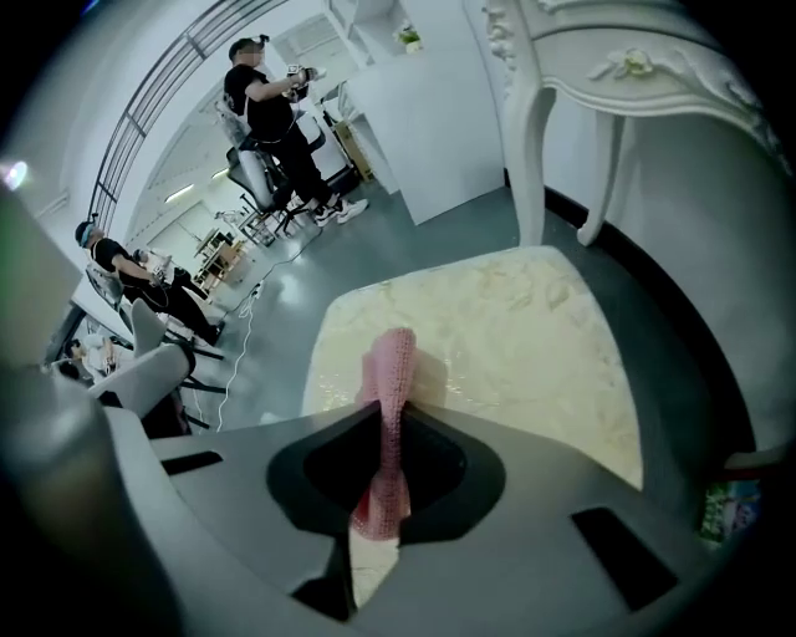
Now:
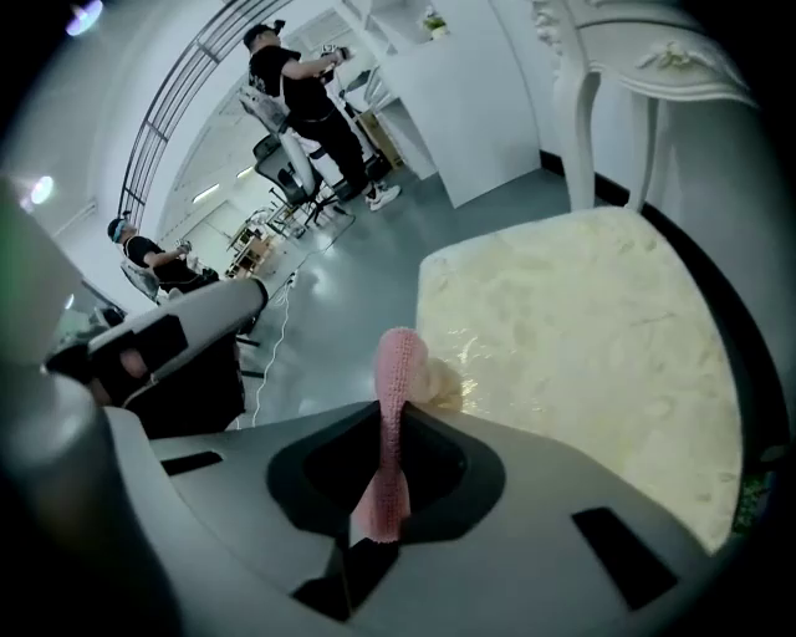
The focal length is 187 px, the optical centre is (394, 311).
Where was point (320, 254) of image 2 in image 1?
[287, 264]
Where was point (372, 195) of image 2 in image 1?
[338, 208]
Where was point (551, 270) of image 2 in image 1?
[425, 332]
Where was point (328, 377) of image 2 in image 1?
[288, 393]
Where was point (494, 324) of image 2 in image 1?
[361, 383]
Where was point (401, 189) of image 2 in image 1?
[368, 203]
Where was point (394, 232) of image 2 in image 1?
[358, 246]
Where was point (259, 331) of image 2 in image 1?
[223, 343]
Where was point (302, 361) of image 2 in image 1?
[264, 376]
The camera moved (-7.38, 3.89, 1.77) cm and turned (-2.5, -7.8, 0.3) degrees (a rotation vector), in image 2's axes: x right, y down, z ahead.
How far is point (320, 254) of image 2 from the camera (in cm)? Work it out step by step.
In image 1: (287, 264)
Lens distortion: too large to triangulate
Depth ≈ 152.8 cm
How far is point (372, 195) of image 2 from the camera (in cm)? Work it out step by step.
In image 1: (338, 208)
Lens distortion: too large to triangulate
Depth ≈ 133.6 cm
